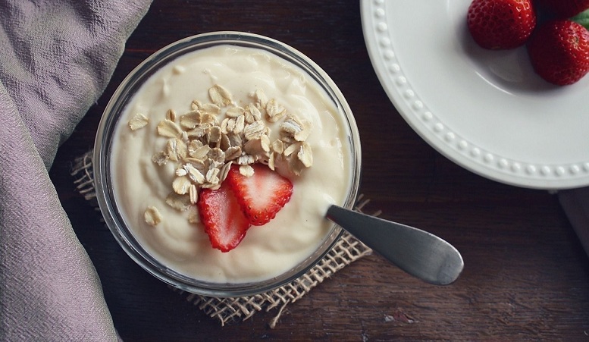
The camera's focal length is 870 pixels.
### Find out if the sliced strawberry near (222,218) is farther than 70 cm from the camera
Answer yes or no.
no

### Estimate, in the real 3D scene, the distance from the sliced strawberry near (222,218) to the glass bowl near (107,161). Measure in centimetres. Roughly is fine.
Straight line: 6 cm.

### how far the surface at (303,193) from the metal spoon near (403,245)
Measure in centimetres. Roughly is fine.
About 5 cm.

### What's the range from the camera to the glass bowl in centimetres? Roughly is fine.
41 cm or so.

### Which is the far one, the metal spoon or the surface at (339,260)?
The surface at (339,260) is more distant.

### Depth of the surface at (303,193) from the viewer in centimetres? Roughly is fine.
Close to 39 cm.

